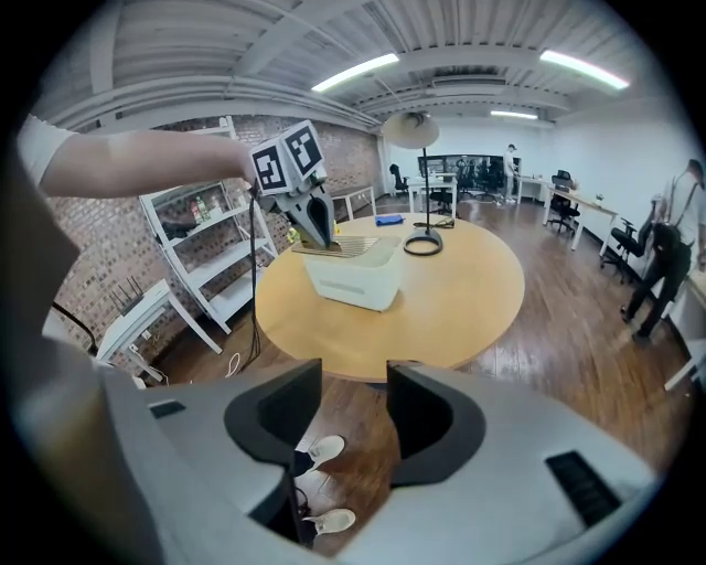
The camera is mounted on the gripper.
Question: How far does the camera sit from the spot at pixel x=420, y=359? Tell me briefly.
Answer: Somewhere near 9.4 inches.

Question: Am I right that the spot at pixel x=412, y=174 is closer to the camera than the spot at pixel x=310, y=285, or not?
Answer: No.

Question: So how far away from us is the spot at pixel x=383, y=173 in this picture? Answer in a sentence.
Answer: I'd say 195.2 inches.

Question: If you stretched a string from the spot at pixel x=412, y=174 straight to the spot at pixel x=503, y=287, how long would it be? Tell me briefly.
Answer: 203.5 inches

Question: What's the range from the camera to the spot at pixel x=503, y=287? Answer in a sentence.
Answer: The spot at pixel x=503, y=287 sits about 12.0 inches away.

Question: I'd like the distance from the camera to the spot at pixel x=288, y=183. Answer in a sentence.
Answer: It's roughly 6.8 inches from the lens.

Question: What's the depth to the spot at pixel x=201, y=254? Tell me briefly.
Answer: Depth: 58.2 inches.

